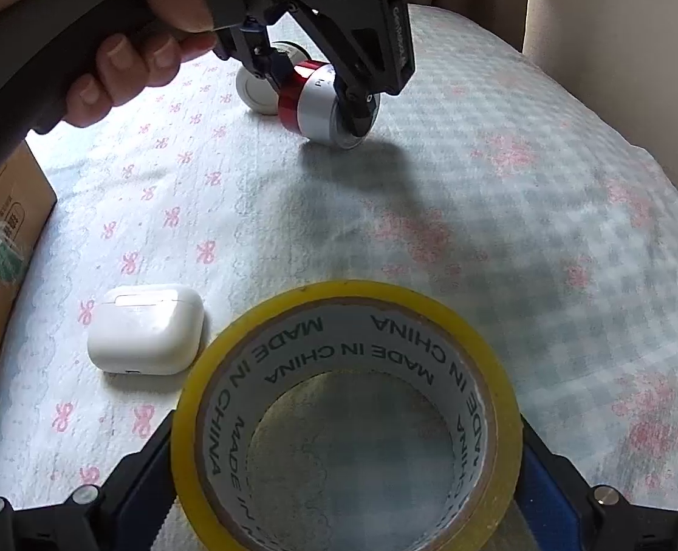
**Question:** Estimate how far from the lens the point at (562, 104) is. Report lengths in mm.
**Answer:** 303

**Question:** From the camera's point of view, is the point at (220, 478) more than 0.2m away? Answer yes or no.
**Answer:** No

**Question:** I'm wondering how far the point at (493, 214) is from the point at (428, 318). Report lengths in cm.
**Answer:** 11.3

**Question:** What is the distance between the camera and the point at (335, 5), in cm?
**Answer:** 12.1

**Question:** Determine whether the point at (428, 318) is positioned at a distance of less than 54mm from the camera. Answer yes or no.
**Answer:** No

